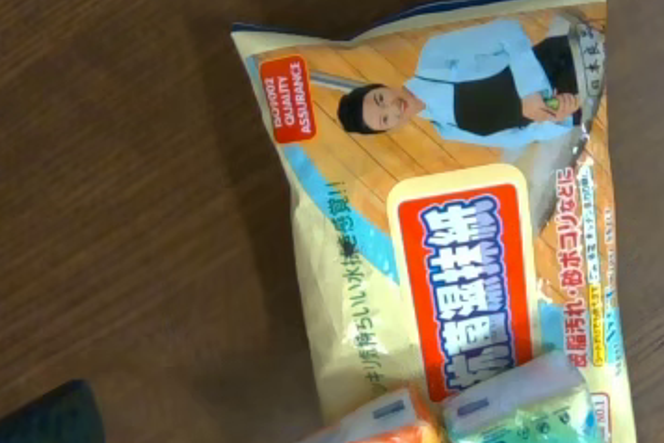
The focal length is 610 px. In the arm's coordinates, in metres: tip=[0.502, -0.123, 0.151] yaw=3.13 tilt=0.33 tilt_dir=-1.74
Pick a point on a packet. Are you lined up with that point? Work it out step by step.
Packet: pixel (460, 92)
Spot straight below the gripper: (381, 245)
Error right in the image ≈ 0.026 m
Error up in the image ≈ 0.054 m
Image right, in the arm's axes = (cos(yaw), sin(yaw)) = (cos(3.13), sin(3.13)) = (-1.000, 0.012)
Image up, in the arm's axes = (-sin(yaw), cos(yaw)) = (-0.012, -1.000)
Move = error right * image right + error up * image up = 0.026 * (-1.000, 0.012) + 0.054 * (-0.012, -1.000) = (-0.027, -0.054) m
New position = tip + move = (0.502, -0.123) + (-0.027, -0.054) = (0.475, -0.177) m
Length of the move = sqrt((-0.027)^2 + (-0.054)^2) = 0.060 m
Lined up (within 0.02 m)? 0.060 >= 0.02, so no
